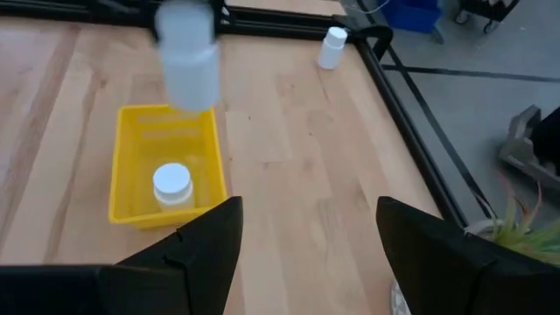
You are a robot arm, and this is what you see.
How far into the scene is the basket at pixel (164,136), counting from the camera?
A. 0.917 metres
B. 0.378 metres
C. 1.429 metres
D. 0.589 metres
B. 0.378 metres
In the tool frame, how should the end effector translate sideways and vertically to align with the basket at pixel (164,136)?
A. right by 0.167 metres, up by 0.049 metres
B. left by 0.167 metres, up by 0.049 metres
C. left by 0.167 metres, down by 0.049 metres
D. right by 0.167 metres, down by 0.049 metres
C. left by 0.167 metres, down by 0.049 metres
